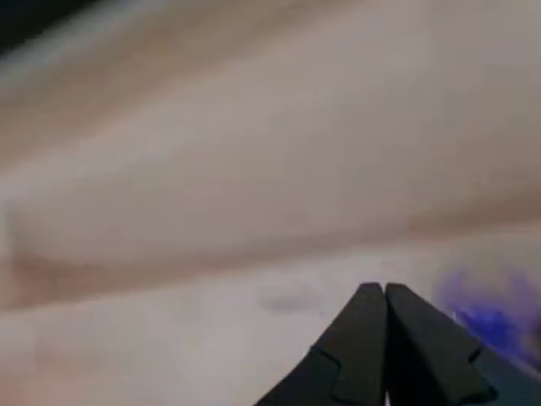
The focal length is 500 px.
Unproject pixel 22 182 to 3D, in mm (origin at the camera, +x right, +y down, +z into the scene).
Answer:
(-95, -8, 209)

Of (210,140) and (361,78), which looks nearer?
(361,78)

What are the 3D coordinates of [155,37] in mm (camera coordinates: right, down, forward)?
(-36, -52, 168)

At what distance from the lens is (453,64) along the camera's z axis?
0.117 m

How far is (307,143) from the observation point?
0.140 meters

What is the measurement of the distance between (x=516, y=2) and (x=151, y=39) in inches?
4.38

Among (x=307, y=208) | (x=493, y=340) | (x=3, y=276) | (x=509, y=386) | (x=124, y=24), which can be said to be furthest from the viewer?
(x=3, y=276)

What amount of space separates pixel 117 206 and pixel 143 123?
3.1cm

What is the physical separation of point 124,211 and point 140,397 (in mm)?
65

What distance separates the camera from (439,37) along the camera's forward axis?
0.119 m

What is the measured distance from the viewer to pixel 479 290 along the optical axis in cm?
11.6

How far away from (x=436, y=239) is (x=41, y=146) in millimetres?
153

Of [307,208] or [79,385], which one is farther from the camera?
[79,385]

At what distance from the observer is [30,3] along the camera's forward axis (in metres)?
0.188

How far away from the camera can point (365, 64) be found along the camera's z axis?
12.9cm

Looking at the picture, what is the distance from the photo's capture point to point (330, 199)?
0.137 m

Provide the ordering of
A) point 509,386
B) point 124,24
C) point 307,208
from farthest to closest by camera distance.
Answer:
point 124,24 → point 307,208 → point 509,386

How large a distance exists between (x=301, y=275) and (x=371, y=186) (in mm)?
33

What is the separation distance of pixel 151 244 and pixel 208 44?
0.067m

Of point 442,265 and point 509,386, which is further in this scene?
point 442,265

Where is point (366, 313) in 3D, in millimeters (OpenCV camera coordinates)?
(17, 19, 85)

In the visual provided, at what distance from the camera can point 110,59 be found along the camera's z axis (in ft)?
0.588

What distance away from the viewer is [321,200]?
139 millimetres
